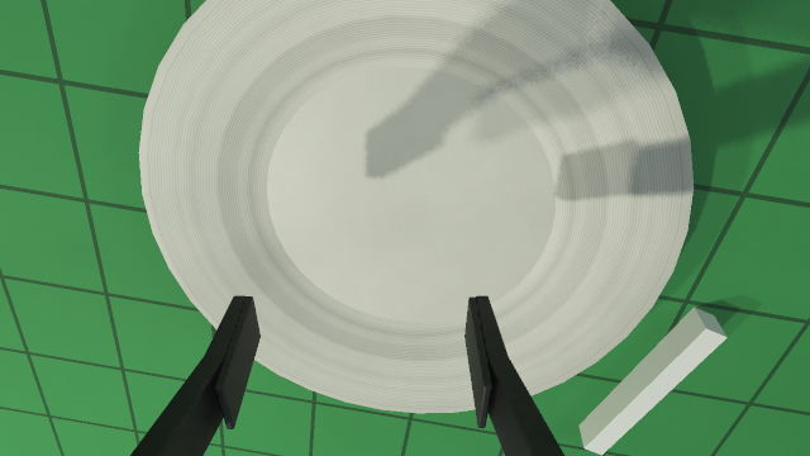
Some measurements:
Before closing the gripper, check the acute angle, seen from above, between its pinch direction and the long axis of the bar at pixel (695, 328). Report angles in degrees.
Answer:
Around 68°
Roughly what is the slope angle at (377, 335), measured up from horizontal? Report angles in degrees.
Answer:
Around 21°
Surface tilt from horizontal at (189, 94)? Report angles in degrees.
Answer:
Around 21°
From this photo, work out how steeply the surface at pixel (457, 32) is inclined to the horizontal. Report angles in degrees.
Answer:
Around 21°
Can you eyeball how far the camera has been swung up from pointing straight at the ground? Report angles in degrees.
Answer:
Around 32°
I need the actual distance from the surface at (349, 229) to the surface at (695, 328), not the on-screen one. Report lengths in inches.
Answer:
Around 6 inches
